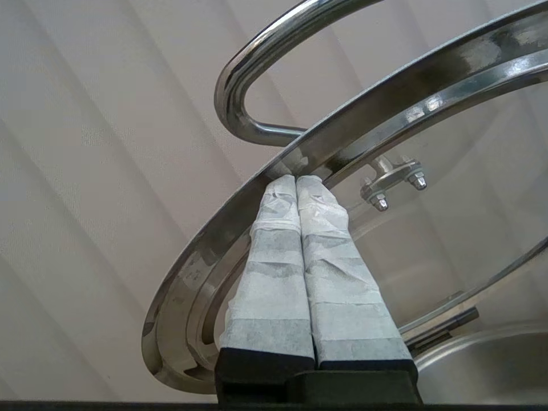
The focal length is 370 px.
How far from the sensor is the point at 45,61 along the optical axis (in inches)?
11.45

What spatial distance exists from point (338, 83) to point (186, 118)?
0.13 meters

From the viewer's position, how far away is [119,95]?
0.30 meters

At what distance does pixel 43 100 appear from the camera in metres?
0.30

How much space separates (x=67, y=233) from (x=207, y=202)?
0.13m

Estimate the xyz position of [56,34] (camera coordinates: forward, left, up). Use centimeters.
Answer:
(28.7, 17.2, 13.5)

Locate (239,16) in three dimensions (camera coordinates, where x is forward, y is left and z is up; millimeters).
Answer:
(300, 28, 153)

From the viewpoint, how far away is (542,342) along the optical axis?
295mm

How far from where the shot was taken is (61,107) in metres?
0.30

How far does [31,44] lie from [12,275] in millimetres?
197

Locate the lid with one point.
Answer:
(411, 92)

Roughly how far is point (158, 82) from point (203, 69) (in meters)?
0.04

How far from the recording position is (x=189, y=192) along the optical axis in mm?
329

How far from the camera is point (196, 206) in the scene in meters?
0.33

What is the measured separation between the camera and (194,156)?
32.2cm
